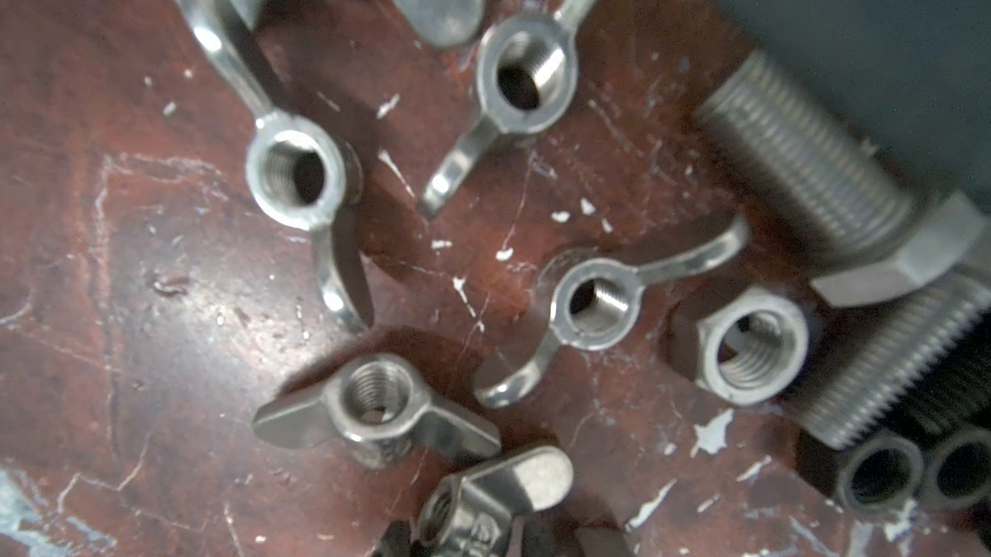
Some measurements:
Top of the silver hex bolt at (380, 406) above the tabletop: 0.022 m
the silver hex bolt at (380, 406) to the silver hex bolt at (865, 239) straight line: 0.103 m
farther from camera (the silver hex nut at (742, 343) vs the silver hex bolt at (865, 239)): the silver hex nut
